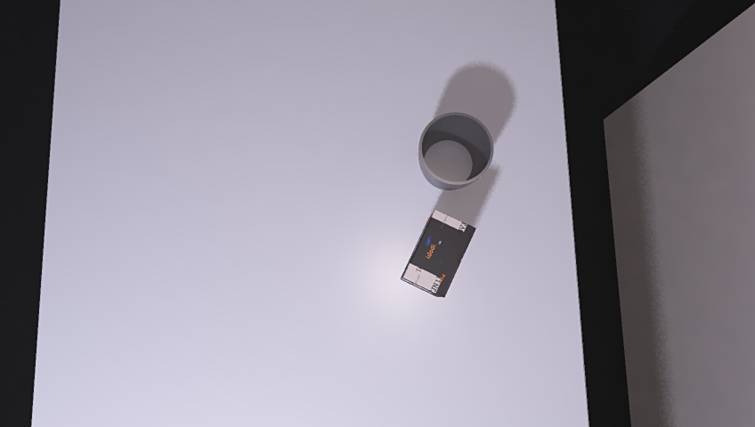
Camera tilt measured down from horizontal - 82 degrees
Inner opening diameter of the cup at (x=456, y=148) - 7.7 cm
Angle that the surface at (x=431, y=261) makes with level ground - 0 degrees
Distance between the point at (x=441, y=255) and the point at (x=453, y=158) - 15.1 cm
